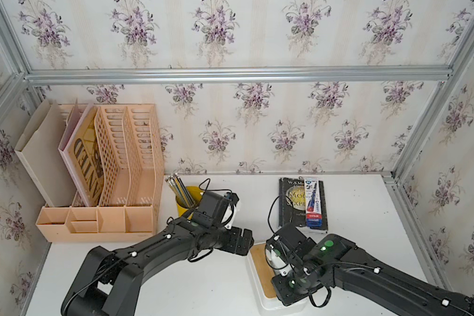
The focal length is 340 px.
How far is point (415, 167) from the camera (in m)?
1.202
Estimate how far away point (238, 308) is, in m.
0.913
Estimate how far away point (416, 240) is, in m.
1.082
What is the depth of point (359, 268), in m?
0.535
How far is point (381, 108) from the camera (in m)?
1.088
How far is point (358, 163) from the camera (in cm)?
125.6
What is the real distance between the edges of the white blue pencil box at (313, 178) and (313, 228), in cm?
18.8
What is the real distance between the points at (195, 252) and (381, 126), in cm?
80.7
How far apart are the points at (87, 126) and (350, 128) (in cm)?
82.9
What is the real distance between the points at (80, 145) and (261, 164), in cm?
61.1
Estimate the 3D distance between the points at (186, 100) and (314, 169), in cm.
52.6
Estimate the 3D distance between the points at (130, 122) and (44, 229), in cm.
40.8
